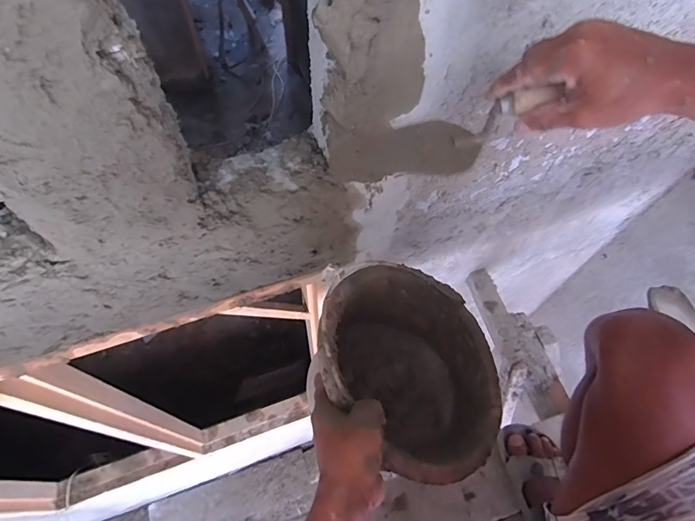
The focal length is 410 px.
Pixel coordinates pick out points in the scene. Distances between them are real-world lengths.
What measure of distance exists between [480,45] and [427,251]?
420 millimetres

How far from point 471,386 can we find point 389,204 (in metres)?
0.27

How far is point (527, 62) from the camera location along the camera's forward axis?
1.060 ft

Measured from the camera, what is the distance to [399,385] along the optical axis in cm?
55.8

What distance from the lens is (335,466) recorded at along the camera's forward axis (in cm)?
32.3

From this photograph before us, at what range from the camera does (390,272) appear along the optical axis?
51.2cm

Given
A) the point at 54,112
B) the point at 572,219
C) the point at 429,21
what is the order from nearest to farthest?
1. the point at 54,112
2. the point at 429,21
3. the point at 572,219

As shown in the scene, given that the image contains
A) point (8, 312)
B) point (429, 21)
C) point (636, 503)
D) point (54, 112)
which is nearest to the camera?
point (54, 112)

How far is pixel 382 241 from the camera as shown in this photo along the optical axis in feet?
2.20

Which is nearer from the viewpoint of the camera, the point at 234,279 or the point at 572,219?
the point at 234,279

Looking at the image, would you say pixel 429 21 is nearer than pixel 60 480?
Yes

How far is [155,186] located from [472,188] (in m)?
0.47

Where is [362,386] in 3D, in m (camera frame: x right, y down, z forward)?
(0.021, 0.168, 0.540)

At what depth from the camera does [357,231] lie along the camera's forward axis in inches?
24.49

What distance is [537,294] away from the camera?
55.43 inches

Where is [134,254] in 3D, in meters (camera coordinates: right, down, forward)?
(-0.255, -0.007, 0.491)

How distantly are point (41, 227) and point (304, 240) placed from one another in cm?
30.6

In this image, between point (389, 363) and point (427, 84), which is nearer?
point (427, 84)

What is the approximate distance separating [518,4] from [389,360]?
44.4 centimetres

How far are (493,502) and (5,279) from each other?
0.76m

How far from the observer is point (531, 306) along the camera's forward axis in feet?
5.02

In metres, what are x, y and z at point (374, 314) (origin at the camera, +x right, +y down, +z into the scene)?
(0.040, 0.079, 0.583)

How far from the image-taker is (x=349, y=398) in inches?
15.52
